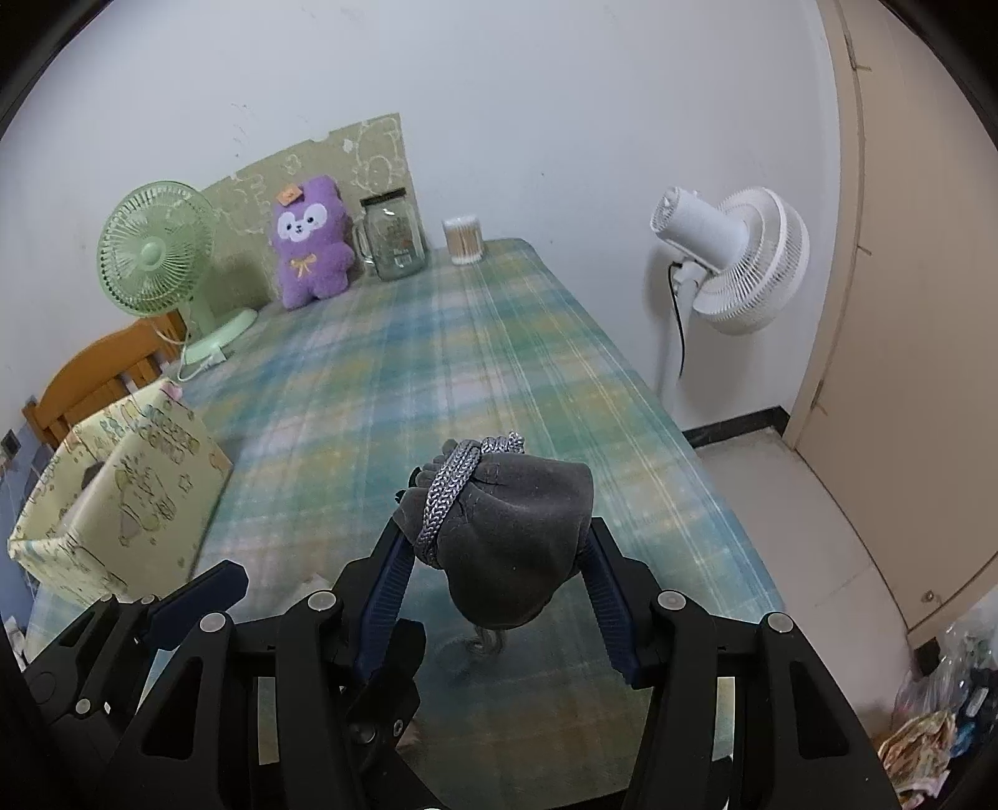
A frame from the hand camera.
Query: Does `assert z(the grey pouch) >= z(the white floor fan)` pass, with z the distance along the camera's optical axis?
Result: no
Query: If x runs from the photo's left edge rightward, is the grey pouch's x minus the white floor fan's x negative?
Result: yes
Query: Which side of the grey pouch would I tap, right or left as seen in the image, to move it closer to the white floor fan?
Result: left
Query: Does the grey pouch miss out on being the less distant of it and the white floor fan from the lens?
Result: no
